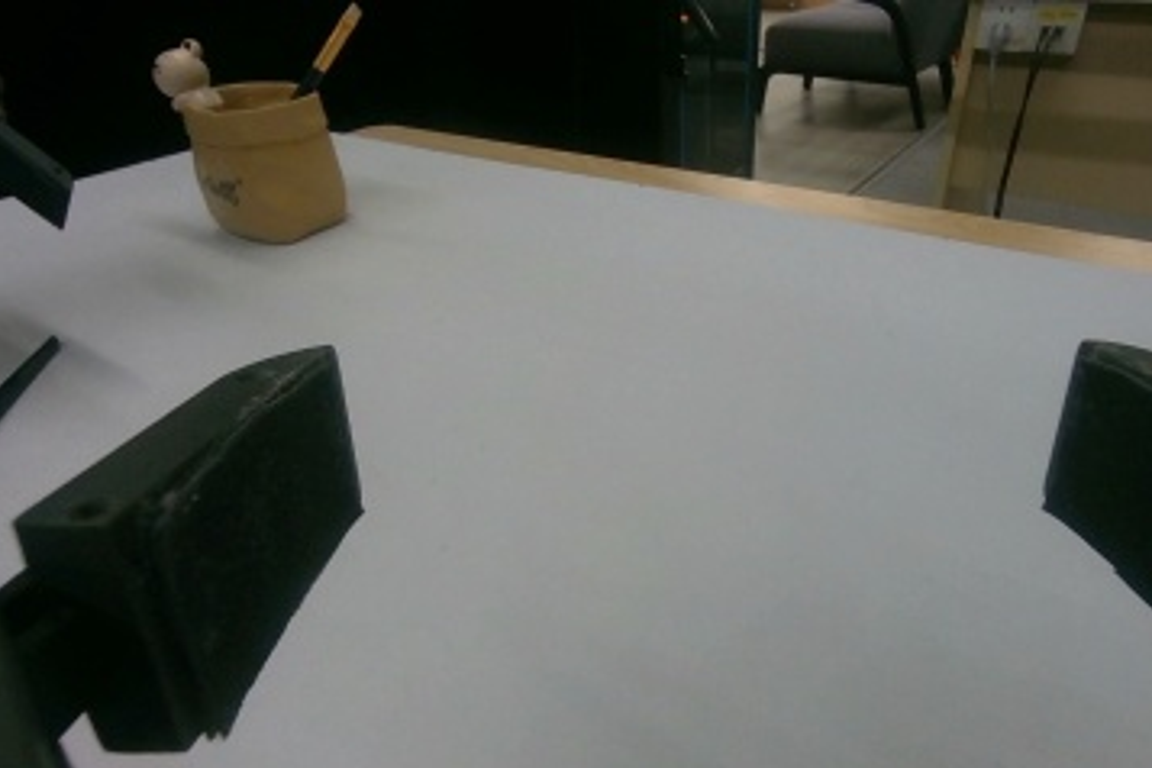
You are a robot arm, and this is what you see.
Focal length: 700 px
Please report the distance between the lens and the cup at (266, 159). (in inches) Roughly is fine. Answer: 15 inches
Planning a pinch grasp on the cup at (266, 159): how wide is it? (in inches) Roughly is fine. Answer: 3 inches
